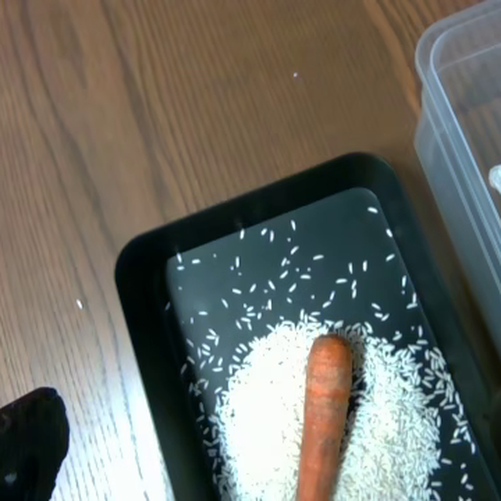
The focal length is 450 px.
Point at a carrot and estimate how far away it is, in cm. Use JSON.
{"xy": [329, 370], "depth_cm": 26.6}
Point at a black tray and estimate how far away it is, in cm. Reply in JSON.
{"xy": [170, 287], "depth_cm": 31.9}
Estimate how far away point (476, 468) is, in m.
0.273
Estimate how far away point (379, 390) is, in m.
0.286
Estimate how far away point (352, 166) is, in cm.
28.8
